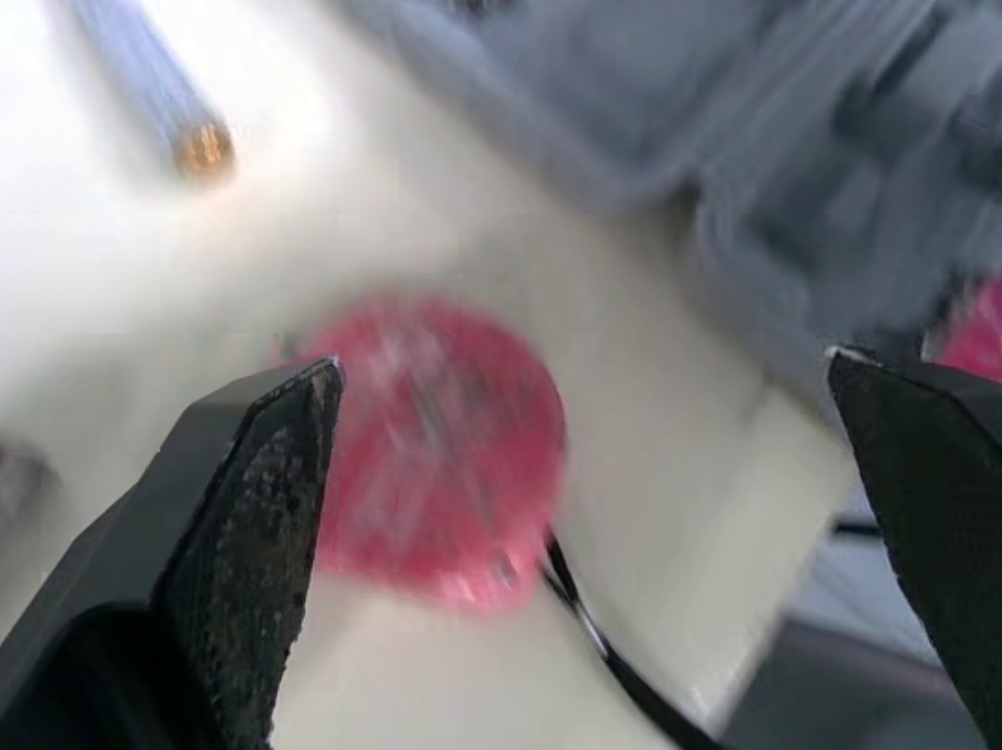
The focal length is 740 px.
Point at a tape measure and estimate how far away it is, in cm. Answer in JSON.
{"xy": [425, 451], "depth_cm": 14.1}
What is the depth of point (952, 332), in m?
0.177
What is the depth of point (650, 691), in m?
0.144
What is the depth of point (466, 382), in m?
0.149
